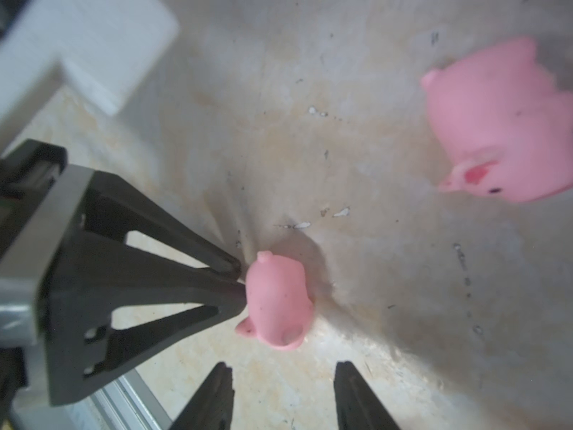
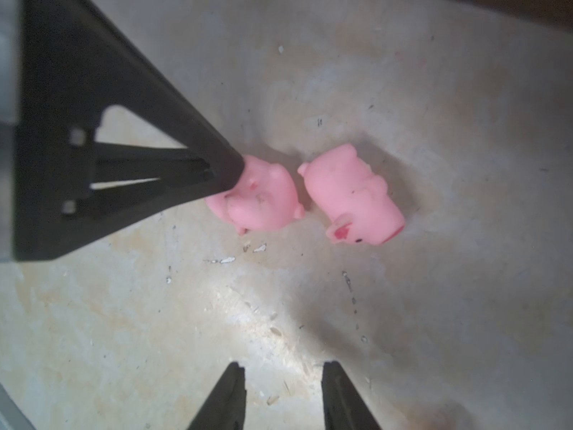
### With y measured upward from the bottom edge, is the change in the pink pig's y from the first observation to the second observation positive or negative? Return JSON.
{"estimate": "positive"}

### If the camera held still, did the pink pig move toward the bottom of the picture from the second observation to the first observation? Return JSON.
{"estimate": "yes"}

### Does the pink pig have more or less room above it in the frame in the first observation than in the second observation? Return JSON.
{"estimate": "more"}

